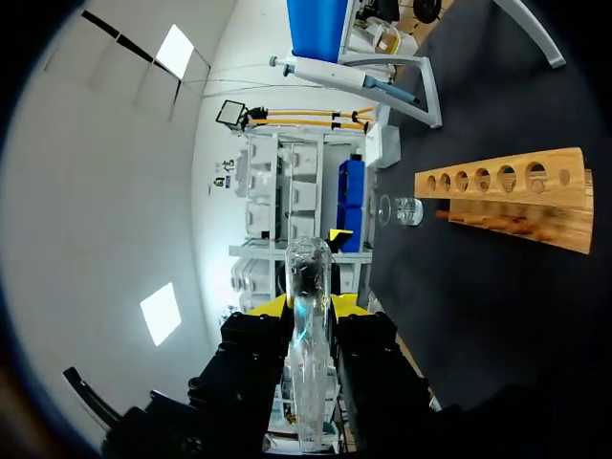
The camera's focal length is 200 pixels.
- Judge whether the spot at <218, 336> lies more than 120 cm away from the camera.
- yes
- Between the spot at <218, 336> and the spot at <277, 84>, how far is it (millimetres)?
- roughly 3863 mm
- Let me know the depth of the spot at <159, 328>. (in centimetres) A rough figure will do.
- roughly 156 cm
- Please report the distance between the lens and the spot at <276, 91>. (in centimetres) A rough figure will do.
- roughly 217 cm
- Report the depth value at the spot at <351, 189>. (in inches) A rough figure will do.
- roughly 68 in
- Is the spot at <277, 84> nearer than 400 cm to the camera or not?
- yes
